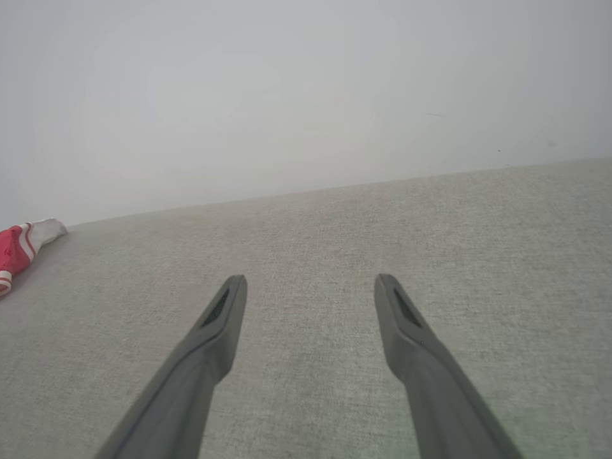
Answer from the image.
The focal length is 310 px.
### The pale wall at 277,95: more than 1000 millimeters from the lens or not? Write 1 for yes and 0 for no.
0

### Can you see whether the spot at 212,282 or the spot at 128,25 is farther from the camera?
spot at 128,25

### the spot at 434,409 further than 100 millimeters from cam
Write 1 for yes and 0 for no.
0

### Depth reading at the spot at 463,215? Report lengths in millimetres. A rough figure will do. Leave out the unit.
247

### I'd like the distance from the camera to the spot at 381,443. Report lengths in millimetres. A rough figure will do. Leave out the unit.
136

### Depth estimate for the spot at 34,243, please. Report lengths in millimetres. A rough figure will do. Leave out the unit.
375

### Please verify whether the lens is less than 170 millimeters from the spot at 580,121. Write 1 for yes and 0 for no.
0

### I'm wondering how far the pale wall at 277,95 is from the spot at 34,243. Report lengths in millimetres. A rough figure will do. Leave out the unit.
368

